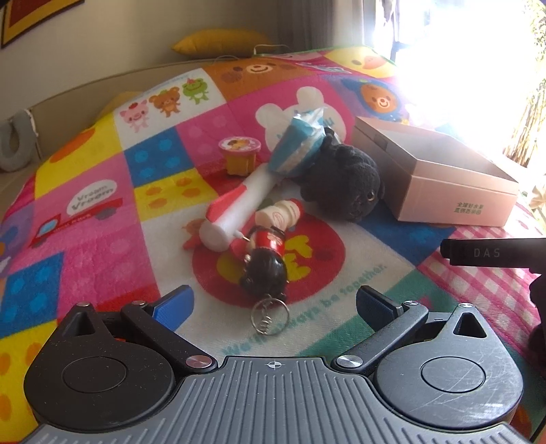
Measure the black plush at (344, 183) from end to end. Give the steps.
Actual span ≈ 7.3 cm
Endpoints: (314, 162), (375, 205)
Span in the image = √((375 - 314)² + (205 - 162)²) = 75 px
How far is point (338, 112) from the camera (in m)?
0.422
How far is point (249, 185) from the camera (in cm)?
24.9
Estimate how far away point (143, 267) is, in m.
0.195
